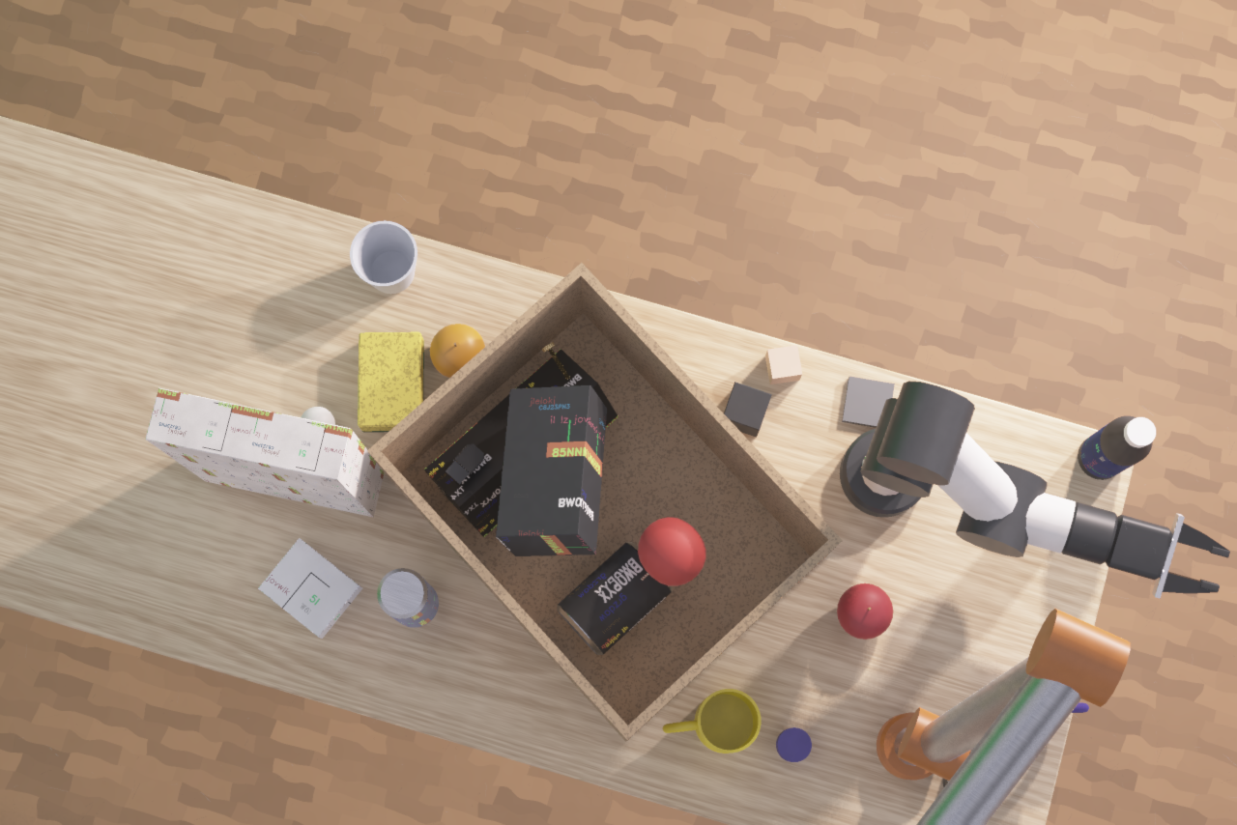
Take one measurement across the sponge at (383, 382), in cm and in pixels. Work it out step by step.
True span ≈ 7.2 cm
Endpoints: (359, 382), (423, 382)
Span in pixels = 423 − 359 = 64 px
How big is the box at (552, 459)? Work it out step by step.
True span ≈ 17.7 cm
Endpoints: (545, 555), (558, 386)
Span in pixels = √((558 − 545)² + (555 − 386)²) = 169 px
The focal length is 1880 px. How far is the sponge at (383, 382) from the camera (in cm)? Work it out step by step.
Distance = focal length × true span / span in pixels = 1880 × 7.2 / 64 = 211.5 cm
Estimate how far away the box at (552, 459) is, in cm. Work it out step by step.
Distance = focal length × true span / span in pixels = 1880 × 17.7 / 169 = 196.9 cm
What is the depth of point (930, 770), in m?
1.875
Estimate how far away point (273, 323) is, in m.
2.144
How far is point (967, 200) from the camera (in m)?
3.091
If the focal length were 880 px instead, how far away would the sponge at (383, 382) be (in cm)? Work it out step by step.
Distance = focal length × true span / span in pixels = 880 × 7.2 / 64 = 99.0 cm
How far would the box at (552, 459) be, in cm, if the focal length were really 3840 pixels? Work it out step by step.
Distance = focal length × true span / span in pixels = 3840 × 17.7 / 169 = 402.2 cm
